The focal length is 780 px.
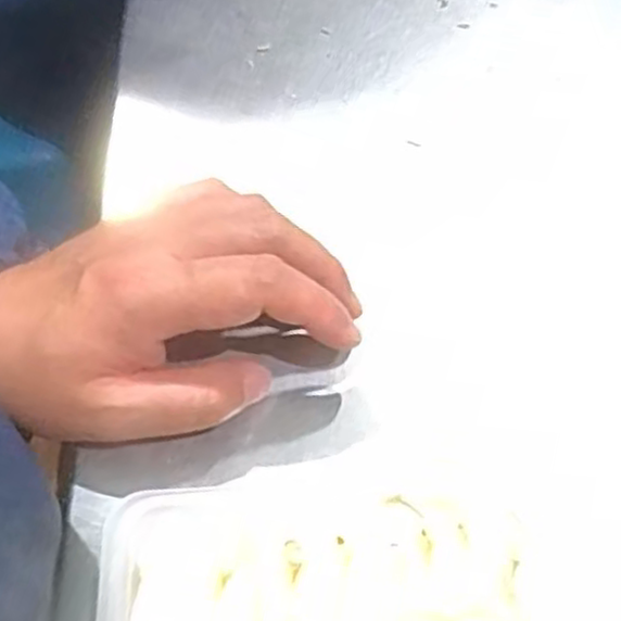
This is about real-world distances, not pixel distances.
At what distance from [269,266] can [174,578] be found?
109 mm

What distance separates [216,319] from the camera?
0.901 feet

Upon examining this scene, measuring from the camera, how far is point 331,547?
0.257 meters

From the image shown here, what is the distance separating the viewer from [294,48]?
1.337 feet

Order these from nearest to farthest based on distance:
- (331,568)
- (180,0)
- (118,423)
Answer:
(331,568) < (118,423) < (180,0)

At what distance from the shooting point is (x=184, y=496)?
278 mm

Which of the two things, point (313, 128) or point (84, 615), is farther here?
point (313, 128)

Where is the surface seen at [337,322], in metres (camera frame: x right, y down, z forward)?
(0.010, 0.005, 0.283)

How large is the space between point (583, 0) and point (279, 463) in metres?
0.304

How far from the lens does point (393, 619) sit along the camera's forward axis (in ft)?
0.807

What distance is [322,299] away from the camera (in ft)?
0.920

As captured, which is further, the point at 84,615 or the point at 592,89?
the point at 592,89

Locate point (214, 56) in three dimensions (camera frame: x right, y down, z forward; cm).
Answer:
(-4.9, -13.1, 41.0)

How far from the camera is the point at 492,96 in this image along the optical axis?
0.400 meters

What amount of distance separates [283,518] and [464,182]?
0.207 metres

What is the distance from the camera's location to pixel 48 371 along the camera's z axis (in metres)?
0.282

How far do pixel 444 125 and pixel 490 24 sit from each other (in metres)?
0.066

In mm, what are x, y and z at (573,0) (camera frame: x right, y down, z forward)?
(144, -169, 422)

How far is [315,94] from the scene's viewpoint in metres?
0.394

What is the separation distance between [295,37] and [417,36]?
0.064 meters

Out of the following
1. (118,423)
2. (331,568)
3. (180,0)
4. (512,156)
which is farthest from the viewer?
(180,0)

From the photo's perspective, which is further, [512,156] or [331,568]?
[512,156]

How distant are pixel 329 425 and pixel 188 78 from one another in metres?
0.204
